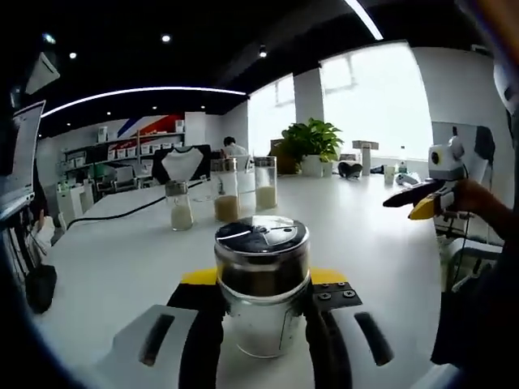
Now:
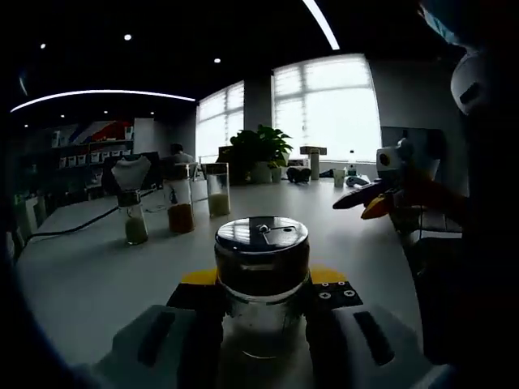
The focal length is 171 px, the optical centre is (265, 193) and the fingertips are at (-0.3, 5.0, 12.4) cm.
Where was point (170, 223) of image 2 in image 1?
[217, 212]
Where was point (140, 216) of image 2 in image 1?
[187, 205]
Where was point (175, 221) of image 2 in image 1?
[221, 211]
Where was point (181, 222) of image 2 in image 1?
[227, 212]
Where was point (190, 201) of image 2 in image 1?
[236, 193]
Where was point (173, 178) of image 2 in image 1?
[221, 171]
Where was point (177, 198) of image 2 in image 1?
[224, 190]
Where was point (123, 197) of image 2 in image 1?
[171, 187]
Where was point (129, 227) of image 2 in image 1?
[174, 215]
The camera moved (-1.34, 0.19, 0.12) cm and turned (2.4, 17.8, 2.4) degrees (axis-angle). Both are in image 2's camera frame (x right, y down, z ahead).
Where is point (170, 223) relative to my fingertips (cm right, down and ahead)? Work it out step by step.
Match in image 1: (217, 212)
Lens distortion: too large to triangulate
Depth by eye ≈ 27.5 cm
Right of the camera ≈ -17.4 cm
Down from the camera ≈ 5.5 cm
Offset = (right, down, depth) - fingertips = (-17.4, 5.5, 27.5) - (-0.3, 5.0, 12.4) = (-17.1, 0.5, 15.1) cm
Between the fingers? no
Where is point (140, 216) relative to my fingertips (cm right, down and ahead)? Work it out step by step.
Match in image 1: (187, 205)
Lens distortion: too large to triangulate
Depth by eye ≈ 22.9 cm
Right of the camera ≈ -21.0 cm
Down from the camera ≈ 4.0 cm
Offset = (right, down, depth) - fingertips = (-21.0, 4.0, 22.9) - (-0.3, 5.0, 12.4) = (-20.7, -1.0, 10.5) cm
Between the fingers? no
